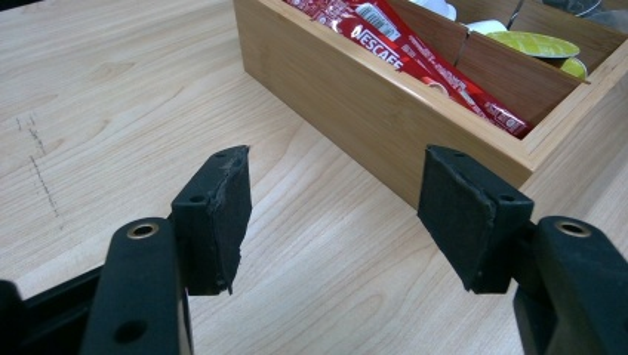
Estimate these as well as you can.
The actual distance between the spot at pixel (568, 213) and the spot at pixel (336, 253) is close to 15 cm.
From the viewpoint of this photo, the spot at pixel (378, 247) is 19 cm away.
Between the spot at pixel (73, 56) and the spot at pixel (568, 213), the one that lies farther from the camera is the spot at pixel (73, 56).
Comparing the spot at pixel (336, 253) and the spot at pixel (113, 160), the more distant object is the spot at pixel (113, 160).
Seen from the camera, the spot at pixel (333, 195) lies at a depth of 21 cm.
